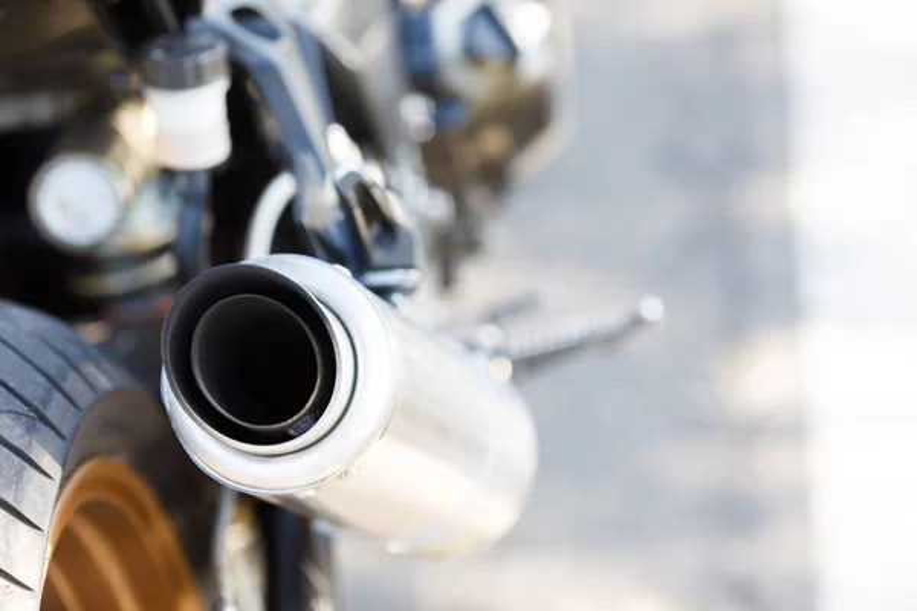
- How wide is the exhaust pipe opening @ <251, 355>, for grasping purposes?
- 0.088 m
- I'm curious how wide the exhaust pipe @ <343, 408> is.
- 0.103 m
